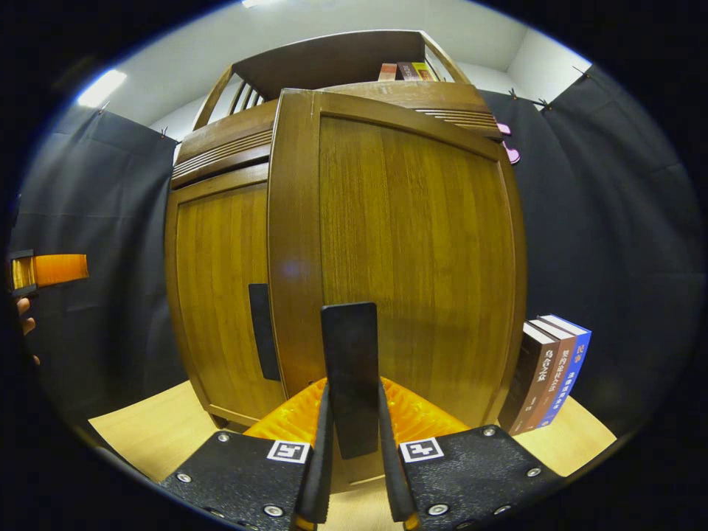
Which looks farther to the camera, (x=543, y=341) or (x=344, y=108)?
(x=543, y=341)

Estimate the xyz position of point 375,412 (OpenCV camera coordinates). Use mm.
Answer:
(15, 110, 127)

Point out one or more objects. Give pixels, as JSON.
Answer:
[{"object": "worktop", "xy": [574, 439]}]

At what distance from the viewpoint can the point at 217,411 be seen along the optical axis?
13.46 inches

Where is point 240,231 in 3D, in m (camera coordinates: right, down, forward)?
(-0.162, -0.057, 0.308)

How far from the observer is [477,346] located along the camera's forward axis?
211mm

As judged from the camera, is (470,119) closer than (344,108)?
No

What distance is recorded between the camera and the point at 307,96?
0.495ft

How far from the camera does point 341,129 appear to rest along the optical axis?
166 millimetres

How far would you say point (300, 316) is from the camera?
0.159 metres

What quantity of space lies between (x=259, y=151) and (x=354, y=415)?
0.374m

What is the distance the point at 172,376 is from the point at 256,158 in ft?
3.963

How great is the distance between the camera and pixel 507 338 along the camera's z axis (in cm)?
23.1

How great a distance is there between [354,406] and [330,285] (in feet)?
0.316

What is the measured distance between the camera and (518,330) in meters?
0.236

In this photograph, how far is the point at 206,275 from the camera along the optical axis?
32.3 centimetres

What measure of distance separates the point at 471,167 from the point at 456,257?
114 millimetres
